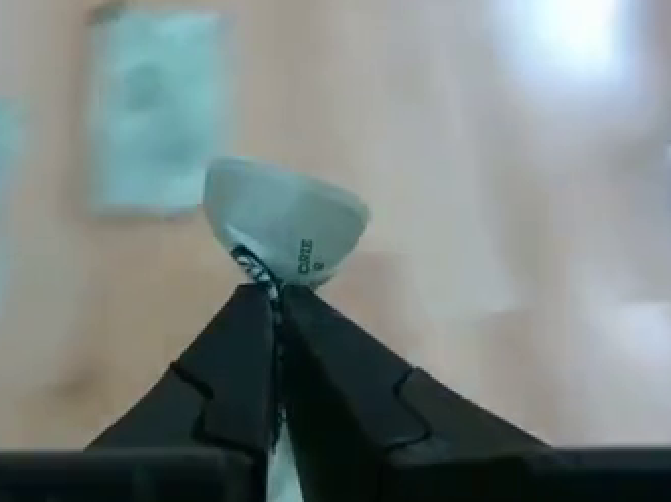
Of the surface at column 611, row 195 and the surface at column 290, row 399, which one is farther from the camera?
surface at column 611, row 195
How much farther from the camera is the surface at column 114, row 59 than the surface at column 286, row 363? [inches]
3.0
Find which of the surface at column 515, row 19 and the surface at column 315, row 102 lies farther from the camera.
surface at column 515, row 19
